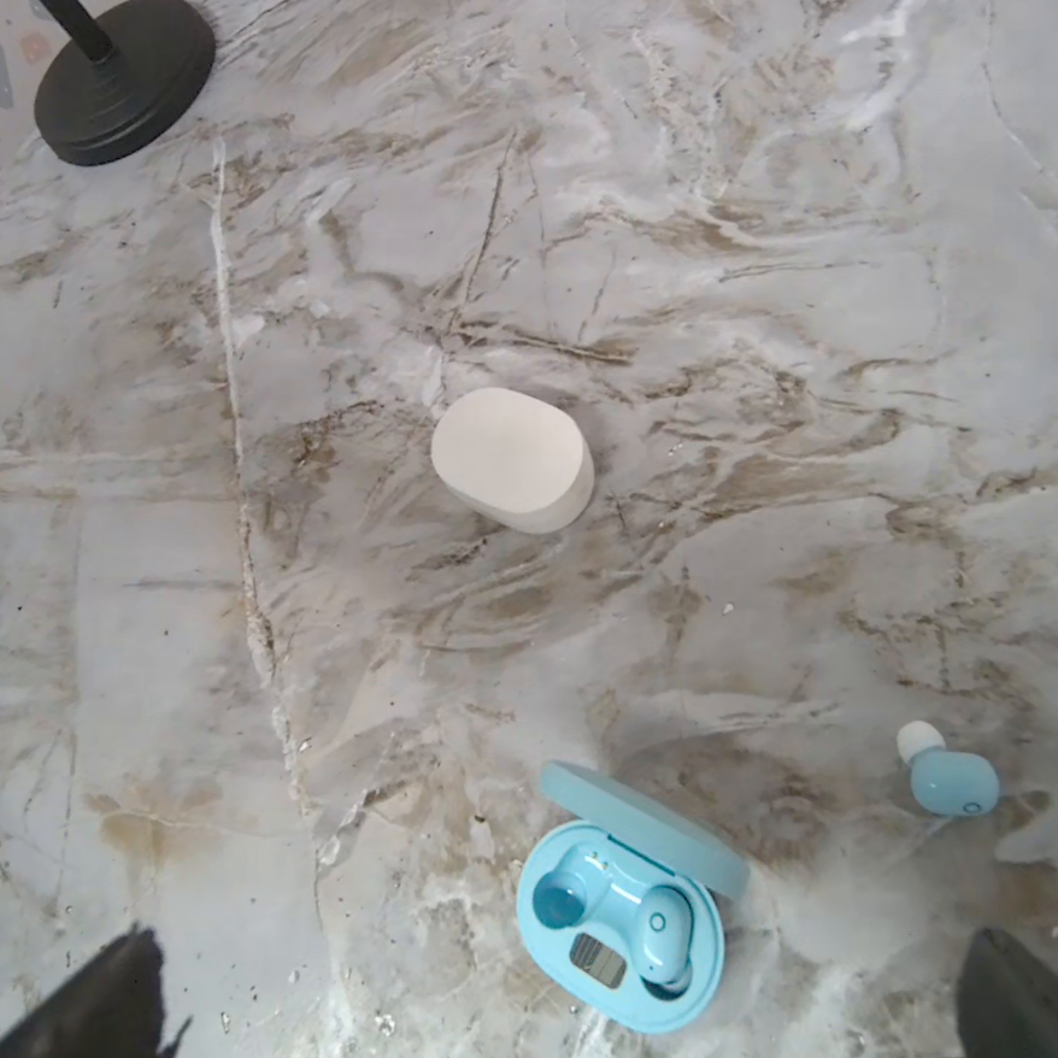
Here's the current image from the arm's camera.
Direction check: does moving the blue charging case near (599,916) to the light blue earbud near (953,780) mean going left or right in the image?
right
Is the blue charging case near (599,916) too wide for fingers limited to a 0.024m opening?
Yes
